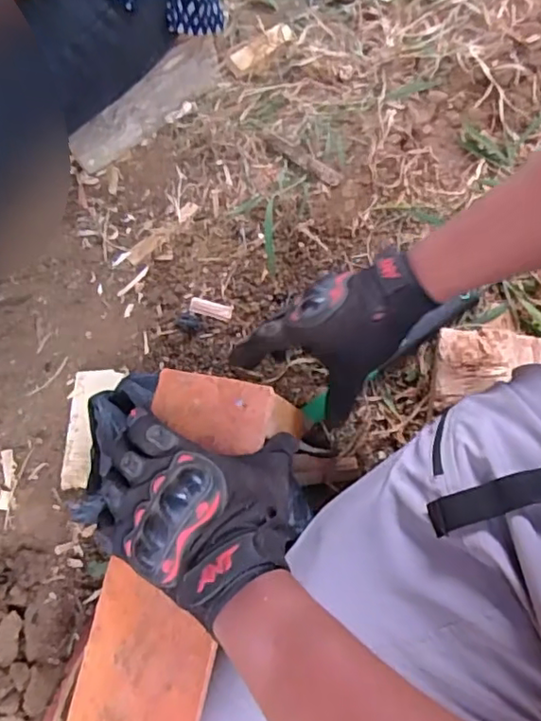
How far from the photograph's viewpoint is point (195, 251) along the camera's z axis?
28.06 inches

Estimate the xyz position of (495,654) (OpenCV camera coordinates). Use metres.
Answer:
(0.141, 0.184, 0.383)

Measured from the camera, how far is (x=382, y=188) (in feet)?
2.34

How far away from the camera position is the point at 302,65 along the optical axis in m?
0.78

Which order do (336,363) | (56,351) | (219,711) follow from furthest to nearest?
(56,351) > (336,363) > (219,711)

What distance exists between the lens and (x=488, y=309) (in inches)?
26.22

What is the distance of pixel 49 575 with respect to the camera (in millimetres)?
611

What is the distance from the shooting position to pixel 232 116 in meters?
0.77

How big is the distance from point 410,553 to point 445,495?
4.9 cm

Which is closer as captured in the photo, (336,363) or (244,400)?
(244,400)

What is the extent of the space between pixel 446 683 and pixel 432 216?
19.00 inches

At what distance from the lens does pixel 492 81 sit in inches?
27.78

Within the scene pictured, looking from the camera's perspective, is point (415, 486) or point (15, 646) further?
point (15, 646)

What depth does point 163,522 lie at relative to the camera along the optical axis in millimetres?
396

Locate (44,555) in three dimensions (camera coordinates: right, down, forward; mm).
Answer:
(-235, 202, 617)

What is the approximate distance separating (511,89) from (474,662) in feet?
2.04

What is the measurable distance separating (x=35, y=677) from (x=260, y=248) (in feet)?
1.67

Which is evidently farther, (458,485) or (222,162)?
(222,162)

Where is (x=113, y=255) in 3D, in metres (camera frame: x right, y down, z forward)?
(-0.194, -0.130, 0.726)

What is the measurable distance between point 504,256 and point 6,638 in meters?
0.57

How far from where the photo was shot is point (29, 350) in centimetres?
68.2

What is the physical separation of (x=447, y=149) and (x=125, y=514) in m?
0.56

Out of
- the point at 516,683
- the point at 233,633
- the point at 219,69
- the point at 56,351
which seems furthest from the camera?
the point at 219,69
